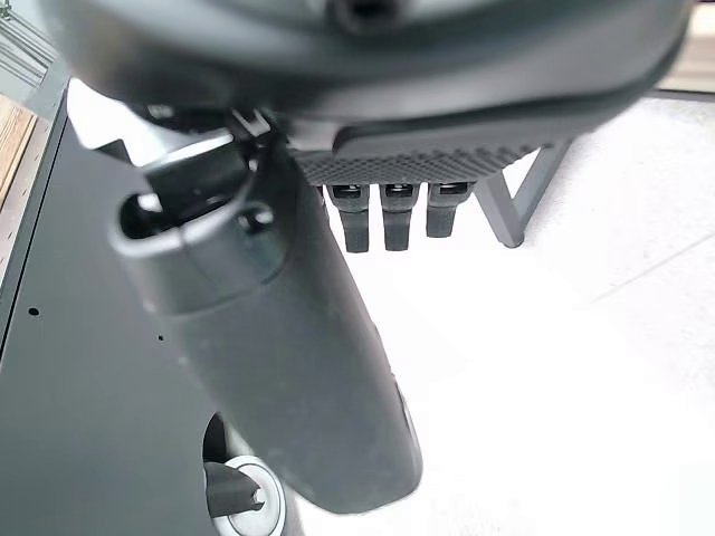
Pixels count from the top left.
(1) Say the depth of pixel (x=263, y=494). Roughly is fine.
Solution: About 20 inches.
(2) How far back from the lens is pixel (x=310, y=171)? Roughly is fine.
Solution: About 3 inches.
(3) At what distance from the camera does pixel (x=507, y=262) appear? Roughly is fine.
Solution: About 19 inches.
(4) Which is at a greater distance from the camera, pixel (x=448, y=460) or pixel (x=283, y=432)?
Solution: Pixel (x=448, y=460).
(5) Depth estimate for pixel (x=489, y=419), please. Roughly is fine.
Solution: About 17 inches.
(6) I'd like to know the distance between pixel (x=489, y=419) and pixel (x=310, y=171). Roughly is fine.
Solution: About 17 inches.
